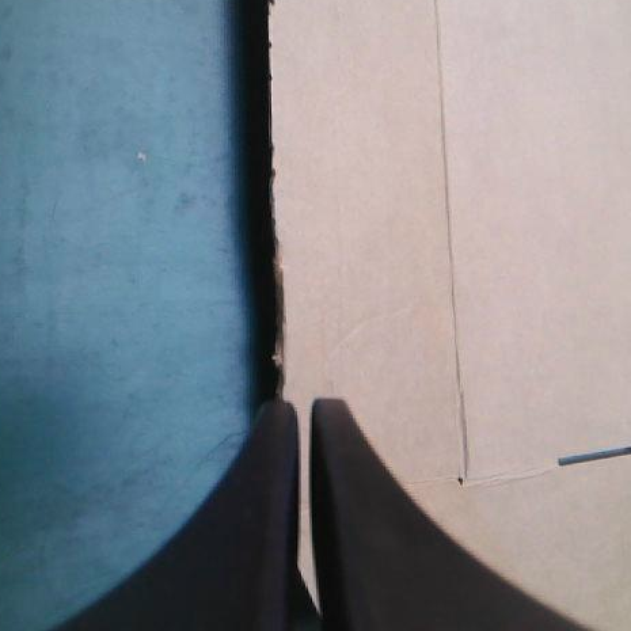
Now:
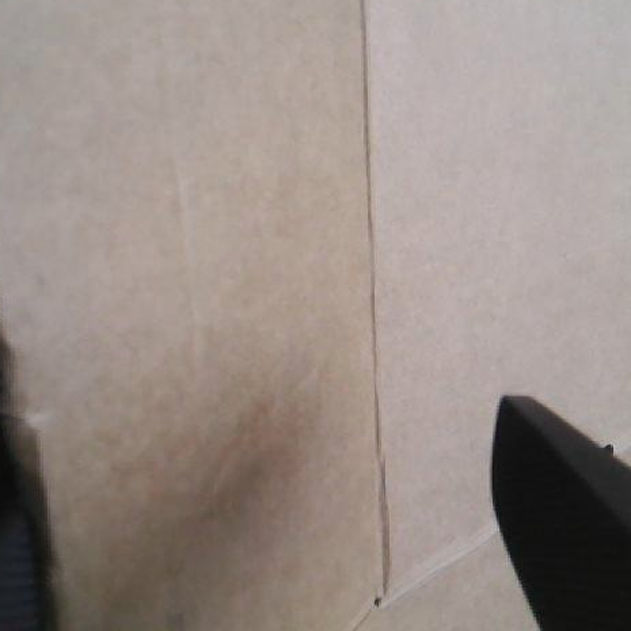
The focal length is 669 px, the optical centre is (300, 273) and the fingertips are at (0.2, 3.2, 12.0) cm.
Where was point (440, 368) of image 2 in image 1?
[497, 347]
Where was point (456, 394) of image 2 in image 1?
[510, 368]
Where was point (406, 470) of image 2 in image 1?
[478, 404]
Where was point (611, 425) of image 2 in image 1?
out of view
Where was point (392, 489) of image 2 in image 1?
[469, 412]
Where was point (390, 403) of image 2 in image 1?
[466, 359]
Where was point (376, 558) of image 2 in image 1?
[459, 453]
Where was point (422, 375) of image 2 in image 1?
[486, 348]
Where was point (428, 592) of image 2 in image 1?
[496, 491]
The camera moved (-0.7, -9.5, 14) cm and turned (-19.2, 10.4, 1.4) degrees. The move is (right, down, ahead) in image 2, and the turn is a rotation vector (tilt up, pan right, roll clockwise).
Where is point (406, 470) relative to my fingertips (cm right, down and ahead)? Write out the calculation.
Match in image 1: (478, 404)
Lens distortion: small
Corrected for the turn = (478, 404) rotated by (19.2, -10.4, -1.4) degrees = (351, 174)
Parallax in y = 174 - 470 = -296 px
Pixels from centre = 174 - 273 = -99 px
Depth = (focal length × move down - pixels from centre × move ahead) / parallax = (669 × (-9.5) - (-99) × 14) / (-296) = (-6355.5 - (-1386)) / (-296) = -4969.5 / (-296) = 16.8 cm
Right of the camera = (x - centre x) × depth / focal length = (406 - 300) × 16.8 / 669 = 2.7 cm
Down from the camera = (y - centre y) × depth / focal length = (470 - 273) × 16.8 / 669 = 4.9 cm
Offset = (right, down, depth) - fingertips = (2.7, 4.9, 16.8) - (0.2, 3.2, 12.0) = (2.5, 1.7, 4.8) cm
Would closing now pinch that exact spot? no
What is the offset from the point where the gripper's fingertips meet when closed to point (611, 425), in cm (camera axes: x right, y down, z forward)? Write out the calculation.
Match in image 1: out of view, so can't triangulate
Depth ≈ 24.6 cm
Right of the camera ≈ 11.3 cm
Down from the camera ≈ 5.5 cm
Offset = (right, down, depth) - fingertips = (11.3, 5.5, 24.6) - (0.2, 3.2, 12.0) = (11.1, 2.3, 12.6) cm
Would closing now pinch that exact spot? no
